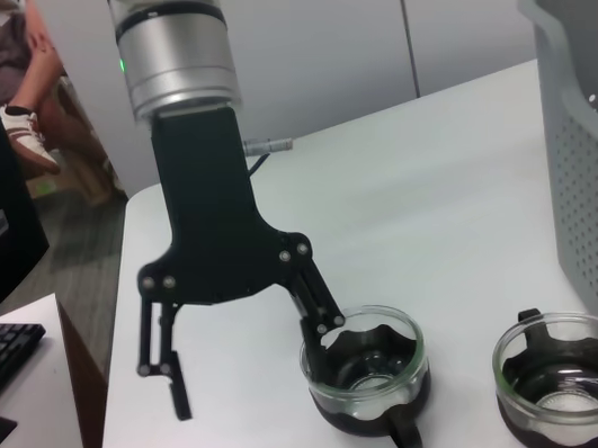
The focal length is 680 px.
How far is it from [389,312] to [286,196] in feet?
0.829

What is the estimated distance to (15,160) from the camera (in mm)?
860

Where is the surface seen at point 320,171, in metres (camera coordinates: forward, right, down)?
(0.679, 0.021, -0.052)

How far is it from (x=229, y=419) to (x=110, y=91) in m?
0.481

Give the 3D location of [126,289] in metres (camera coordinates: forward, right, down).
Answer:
(0.604, -0.152, 0.058)

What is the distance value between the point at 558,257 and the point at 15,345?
695 mm

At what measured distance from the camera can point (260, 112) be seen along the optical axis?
81.1cm

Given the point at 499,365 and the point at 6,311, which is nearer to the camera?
the point at 499,365

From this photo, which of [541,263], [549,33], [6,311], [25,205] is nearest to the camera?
[549,33]

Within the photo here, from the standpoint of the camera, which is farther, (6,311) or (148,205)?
(6,311)

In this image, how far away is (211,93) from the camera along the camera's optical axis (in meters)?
0.325

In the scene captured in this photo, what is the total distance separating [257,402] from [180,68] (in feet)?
0.765

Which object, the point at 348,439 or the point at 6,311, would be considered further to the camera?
the point at 6,311

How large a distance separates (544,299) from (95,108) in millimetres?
568

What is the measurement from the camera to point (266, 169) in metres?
0.713

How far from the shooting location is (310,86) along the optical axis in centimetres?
79.8

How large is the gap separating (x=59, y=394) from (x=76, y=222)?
1559 mm

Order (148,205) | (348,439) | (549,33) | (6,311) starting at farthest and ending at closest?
(6,311)
(148,205)
(348,439)
(549,33)

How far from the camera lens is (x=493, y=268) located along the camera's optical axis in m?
0.494

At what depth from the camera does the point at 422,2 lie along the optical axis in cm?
75.7

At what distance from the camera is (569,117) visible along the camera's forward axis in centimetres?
36.4

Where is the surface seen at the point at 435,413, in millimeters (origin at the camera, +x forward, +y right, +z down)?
(406, 81, 113)

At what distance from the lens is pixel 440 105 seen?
72.0cm
